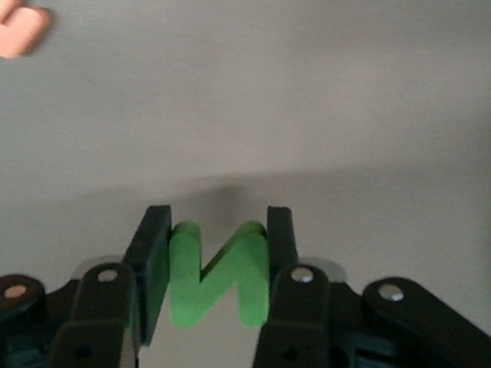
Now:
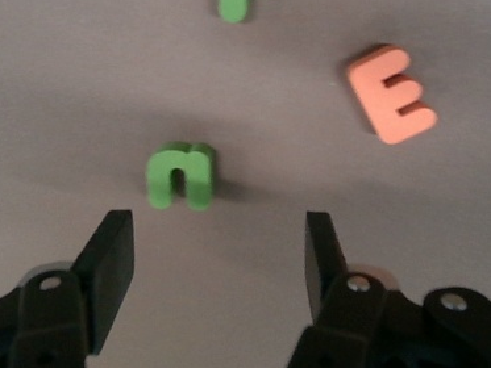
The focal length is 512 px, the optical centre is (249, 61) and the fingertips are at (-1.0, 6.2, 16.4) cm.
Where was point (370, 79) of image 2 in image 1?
out of view
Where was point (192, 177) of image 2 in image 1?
out of view
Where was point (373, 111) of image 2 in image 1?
out of view
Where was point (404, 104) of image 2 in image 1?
[2, 13]
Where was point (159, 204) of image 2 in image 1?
out of view
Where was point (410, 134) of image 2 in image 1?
[21, 40]
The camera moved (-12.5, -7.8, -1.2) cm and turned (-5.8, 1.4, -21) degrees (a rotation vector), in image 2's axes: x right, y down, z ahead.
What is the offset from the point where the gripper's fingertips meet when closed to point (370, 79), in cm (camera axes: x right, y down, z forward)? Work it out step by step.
Same point in image 1: out of view, so can't triangulate
Depth: about 17.4 cm
Right of the camera = (x - centre x) * depth / focal length = (370 - 249) * 17.4 / 512 = 4.1 cm
Down from the camera = (y - centre y) * depth / focal length = (79 - 61) * 17.4 / 512 = 0.6 cm
Offset = (right, down, depth) - fingertips = (4.1, 0.6, 17.4) - (-1.0, 6.2, 16.4) = (5.1, -5.6, 1.0) cm
Between the fingers? no
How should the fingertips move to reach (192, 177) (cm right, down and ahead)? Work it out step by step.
Same point in image 1: out of view, so can't triangulate
Depth: about 18.8 cm
Right of the camera = (x - centre x) * depth / focal length = (192 - 249) * 18.8 / 512 = -2.1 cm
Down from the camera = (y - centre y) * depth / focal length = (177 - 61) * 18.8 / 512 = 4.3 cm
Offset = (right, down, depth) - fingertips = (-2.1, 4.3, 18.8) - (-1.0, 6.2, 16.4) = (-1.1, -1.9, 2.4) cm
Between the fingers? no
